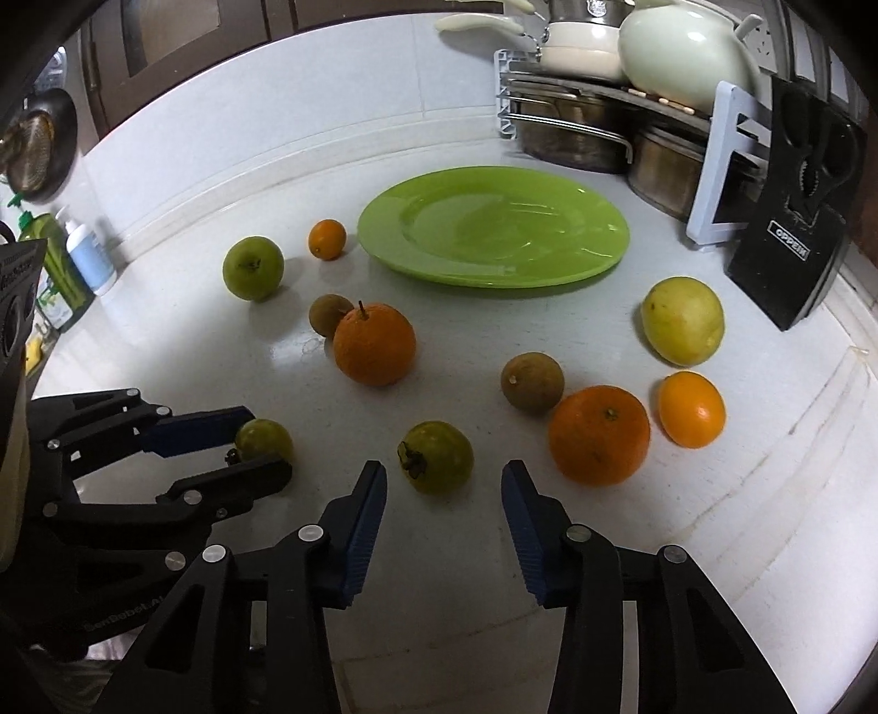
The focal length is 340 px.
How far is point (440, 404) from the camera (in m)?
0.16
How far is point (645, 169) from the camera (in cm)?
27.7
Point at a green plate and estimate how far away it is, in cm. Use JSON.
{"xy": [477, 227], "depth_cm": 25.8}
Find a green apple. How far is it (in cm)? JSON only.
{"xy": [254, 261], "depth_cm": 20.6}
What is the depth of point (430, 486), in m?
0.12
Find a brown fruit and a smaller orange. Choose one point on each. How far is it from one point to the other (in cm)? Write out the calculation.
Brown fruit: at (532, 380), depth ≈ 14.0 cm
Smaller orange: at (690, 402), depth ≈ 12.1 cm
Difference in the image plane ≈ 7.3 cm
Depth difference = 14.0 - 12.1 = 1.9 cm
Straight-line distance = sqrt(difference in the image plane^2 + depth difference^2) = sqrt(7.3^2 + 1.9^2) = 7.5 cm
